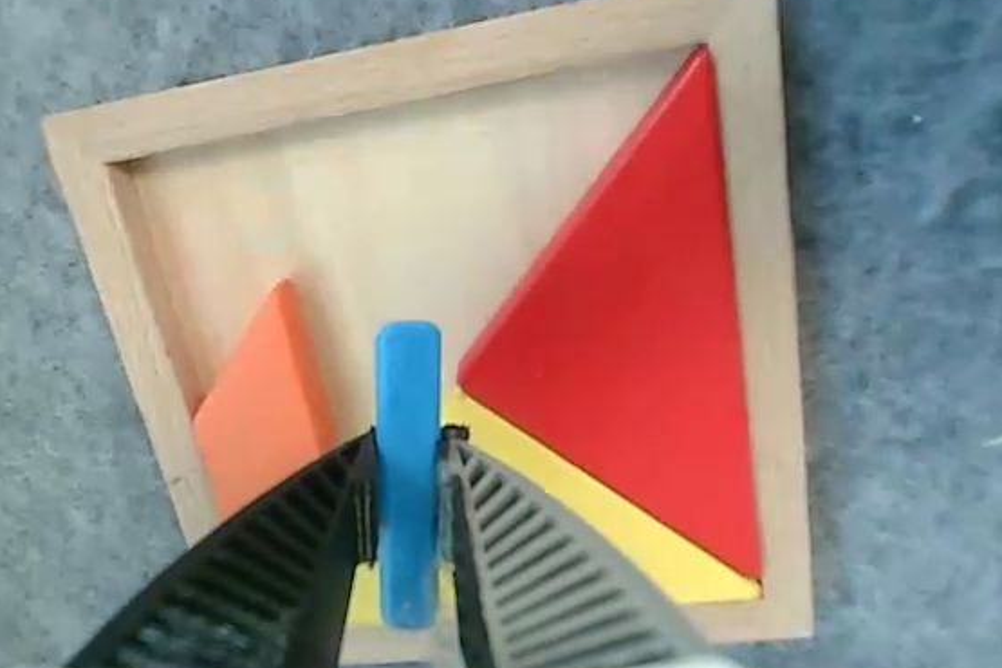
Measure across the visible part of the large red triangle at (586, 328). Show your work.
Physical size ~ 4.3 cm
Endpoints: (477, 339), (737, 313)
Size in pixels = sqrt((737 - 477)**2 + (339 - 313)**2) = 261 px
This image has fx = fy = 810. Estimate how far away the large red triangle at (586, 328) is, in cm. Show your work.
Depth = focal length * physical size / size in pixels = 810 * 4.3 / 261 = 13.3 cm
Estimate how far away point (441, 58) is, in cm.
12.9
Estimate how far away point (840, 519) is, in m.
0.154
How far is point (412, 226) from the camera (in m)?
0.145
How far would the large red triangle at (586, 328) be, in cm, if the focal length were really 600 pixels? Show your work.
Depth = focal length * physical size / size in pixels = 600 * 4.3 / 261 = 9.9 cm
